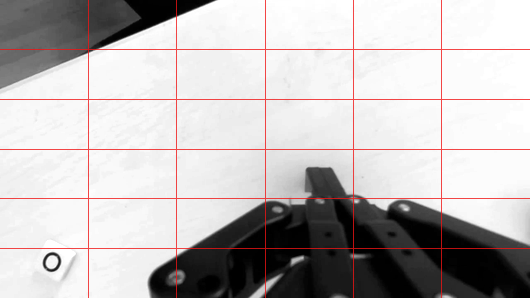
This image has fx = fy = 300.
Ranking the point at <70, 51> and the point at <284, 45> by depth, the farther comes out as the point at <70, 51>.
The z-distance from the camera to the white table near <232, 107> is 7.0 inches.
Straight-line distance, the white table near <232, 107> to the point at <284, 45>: 1.9 inches.
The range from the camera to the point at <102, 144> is 7.1 inches.
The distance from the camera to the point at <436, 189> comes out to 6.9 inches.
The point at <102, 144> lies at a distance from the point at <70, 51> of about 33.8 inches.
